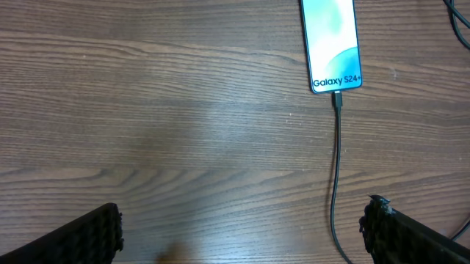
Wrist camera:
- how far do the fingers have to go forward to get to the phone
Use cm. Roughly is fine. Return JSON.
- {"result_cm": 28}
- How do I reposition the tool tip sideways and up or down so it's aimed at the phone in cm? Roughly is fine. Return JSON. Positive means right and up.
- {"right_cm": 13, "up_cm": 6}
